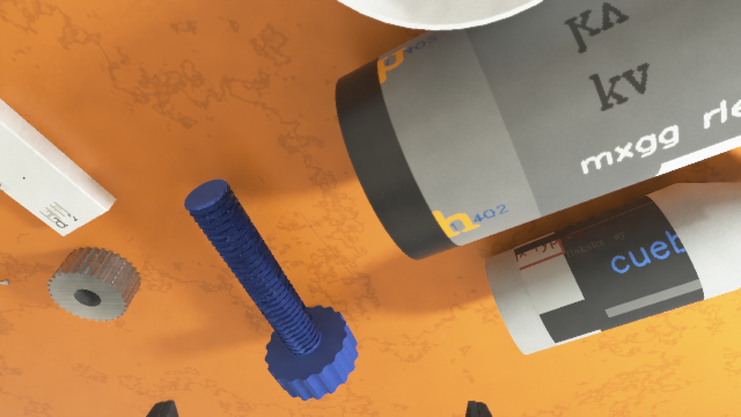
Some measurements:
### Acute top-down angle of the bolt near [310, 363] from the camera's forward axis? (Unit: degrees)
roughly 20 degrees

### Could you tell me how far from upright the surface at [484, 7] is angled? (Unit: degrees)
roughly 6 degrees

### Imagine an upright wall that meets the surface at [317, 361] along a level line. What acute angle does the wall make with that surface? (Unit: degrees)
roughly 0 degrees

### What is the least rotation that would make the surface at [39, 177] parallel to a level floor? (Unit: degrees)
roughly 0 degrees

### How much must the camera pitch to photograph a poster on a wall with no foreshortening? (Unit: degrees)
roughly 52 degrees

